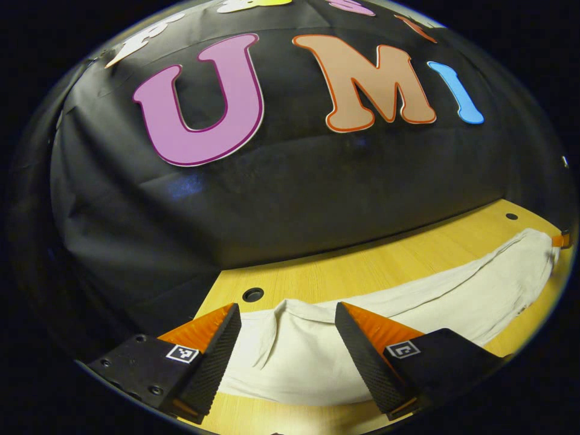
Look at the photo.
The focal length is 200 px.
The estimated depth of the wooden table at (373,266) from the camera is 0.413 metres.
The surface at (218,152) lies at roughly 0.337 metres from the camera.
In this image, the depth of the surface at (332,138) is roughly 0.336 metres.
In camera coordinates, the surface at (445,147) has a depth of 0.353 metres.
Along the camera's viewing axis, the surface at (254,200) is 0.398 metres out.
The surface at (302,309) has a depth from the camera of 0.327 metres.
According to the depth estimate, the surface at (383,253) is 0.448 metres from the camera.
